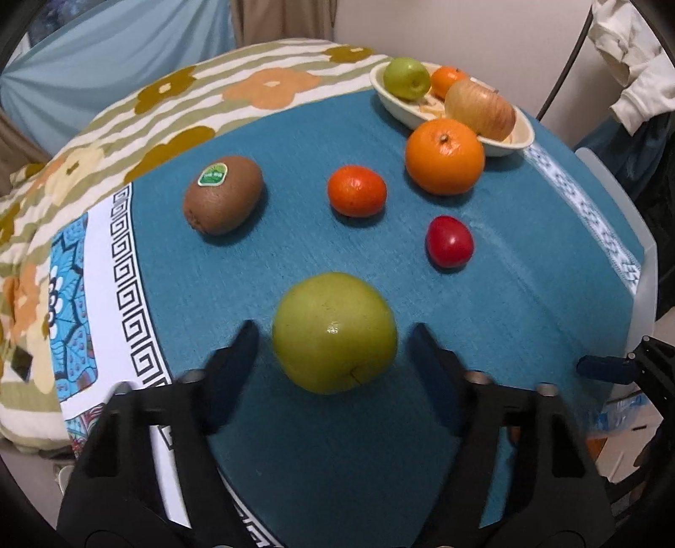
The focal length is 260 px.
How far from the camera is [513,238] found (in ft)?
0.565

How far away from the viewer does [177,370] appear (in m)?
0.121

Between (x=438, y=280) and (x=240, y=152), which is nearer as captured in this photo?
(x=438, y=280)

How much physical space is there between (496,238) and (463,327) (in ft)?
0.260

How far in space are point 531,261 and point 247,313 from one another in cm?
20.9

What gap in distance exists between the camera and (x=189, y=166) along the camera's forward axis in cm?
20.4

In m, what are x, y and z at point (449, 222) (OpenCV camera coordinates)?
(0.070, -0.022, 0.148)

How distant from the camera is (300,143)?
8.50 inches

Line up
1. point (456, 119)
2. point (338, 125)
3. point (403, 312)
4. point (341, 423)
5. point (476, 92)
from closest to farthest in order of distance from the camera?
point (341, 423), point (403, 312), point (476, 92), point (456, 119), point (338, 125)

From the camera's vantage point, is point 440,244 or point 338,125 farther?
point 338,125

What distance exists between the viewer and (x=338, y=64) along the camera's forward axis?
28.14 inches

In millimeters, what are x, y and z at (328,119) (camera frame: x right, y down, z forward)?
(-7, -140, 237)

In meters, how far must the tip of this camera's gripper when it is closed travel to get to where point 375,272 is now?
0.043

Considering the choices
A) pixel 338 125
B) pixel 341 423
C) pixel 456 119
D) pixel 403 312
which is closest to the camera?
pixel 341 423

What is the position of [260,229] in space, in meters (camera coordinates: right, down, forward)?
(-0.051, -0.019, 0.169)

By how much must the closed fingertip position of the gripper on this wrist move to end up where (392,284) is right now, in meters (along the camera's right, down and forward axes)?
(0.034, -0.019, 0.022)

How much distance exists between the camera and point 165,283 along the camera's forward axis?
0.146m

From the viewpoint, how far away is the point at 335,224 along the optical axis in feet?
0.565

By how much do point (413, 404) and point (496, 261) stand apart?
0.115 meters

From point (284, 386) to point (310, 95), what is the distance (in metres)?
0.703

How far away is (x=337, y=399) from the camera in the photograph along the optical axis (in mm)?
120

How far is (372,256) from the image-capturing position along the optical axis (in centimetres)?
16.1

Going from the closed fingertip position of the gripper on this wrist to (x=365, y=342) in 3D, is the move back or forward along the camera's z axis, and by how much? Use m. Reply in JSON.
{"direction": "back", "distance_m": 0.038}

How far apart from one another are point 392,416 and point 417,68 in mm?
313

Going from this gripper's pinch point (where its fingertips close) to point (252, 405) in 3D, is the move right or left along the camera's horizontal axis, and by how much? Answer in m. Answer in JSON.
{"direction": "left", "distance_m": 0.043}

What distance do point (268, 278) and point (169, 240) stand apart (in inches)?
3.39

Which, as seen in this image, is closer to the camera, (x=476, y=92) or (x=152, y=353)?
(x=152, y=353)
